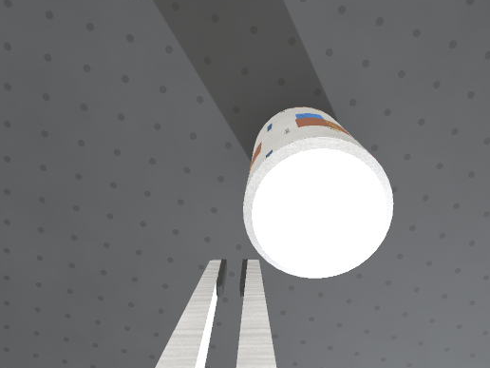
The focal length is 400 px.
In the end effector's frame, what is the left/right and up/down move toward the can at (314,196)? Answer: Right: 0.034 m and up: 0.028 m.
In the end effector's frame, what is the left/right and up/down move toward the spot at pixel (197,26)? Answer: Left: 0.029 m and up: 0.096 m.
How far off is the spot at pixel (235,128) from the hand's fingertips? Answer: About 0.136 m.
Along the approach axis only, how far from the fingertips to the can at (314,196)? Answer: About 0.009 m.
Along the approach vector, what's the offset from the TCP to the spot at pixel (197,26)? Answer: About 0.133 m.
